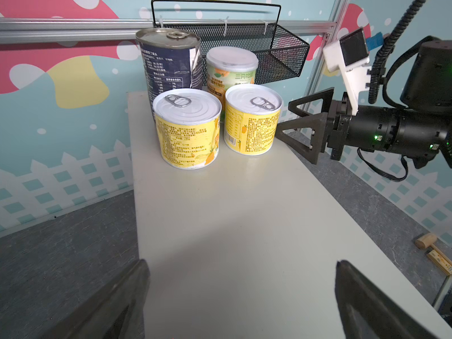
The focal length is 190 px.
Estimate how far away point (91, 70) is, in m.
0.429
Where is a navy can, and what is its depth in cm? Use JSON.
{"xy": [170, 46], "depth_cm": 20.9}
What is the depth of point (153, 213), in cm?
18.5
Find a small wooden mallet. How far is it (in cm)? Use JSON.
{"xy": [426, 240], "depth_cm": 58.9}
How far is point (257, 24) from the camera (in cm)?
54.5
